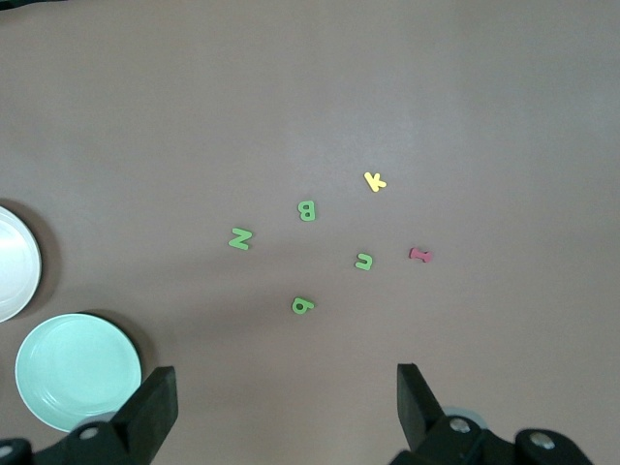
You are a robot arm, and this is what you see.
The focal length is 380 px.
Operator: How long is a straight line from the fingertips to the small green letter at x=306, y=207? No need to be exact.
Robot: 44 cm
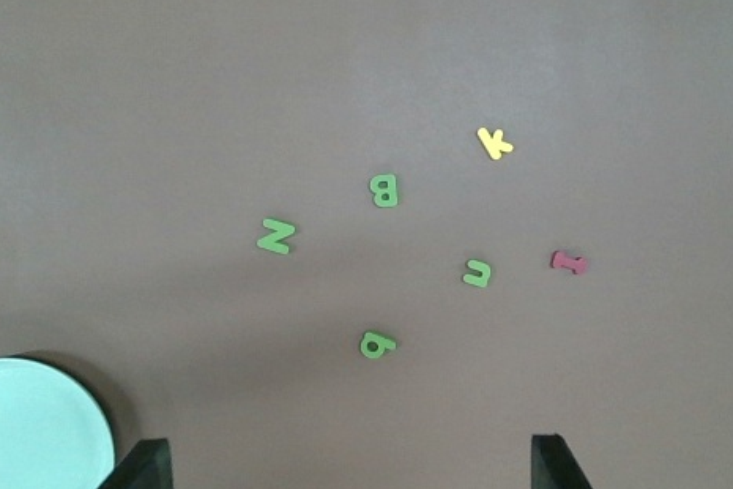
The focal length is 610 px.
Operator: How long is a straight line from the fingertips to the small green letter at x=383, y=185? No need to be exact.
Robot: 44 cm
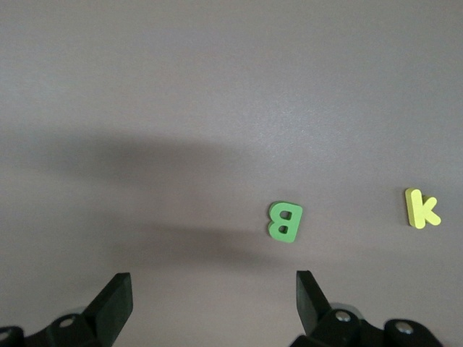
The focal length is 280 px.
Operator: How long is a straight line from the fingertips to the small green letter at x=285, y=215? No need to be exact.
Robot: 9 cm
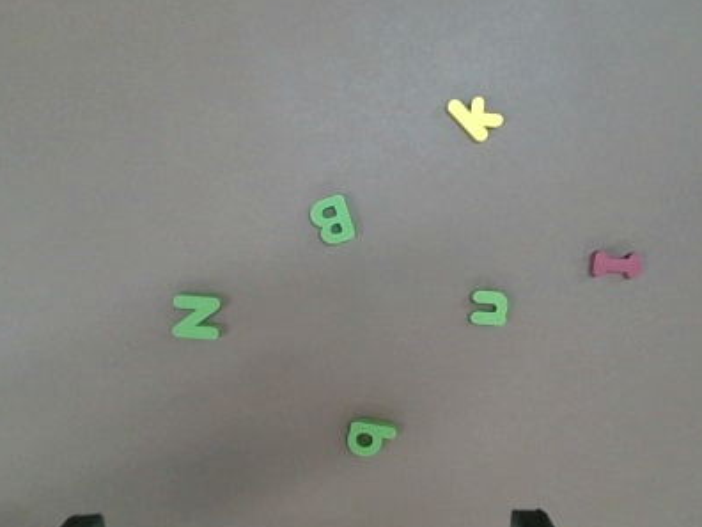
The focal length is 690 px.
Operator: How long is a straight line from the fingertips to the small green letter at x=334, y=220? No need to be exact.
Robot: 31 cm
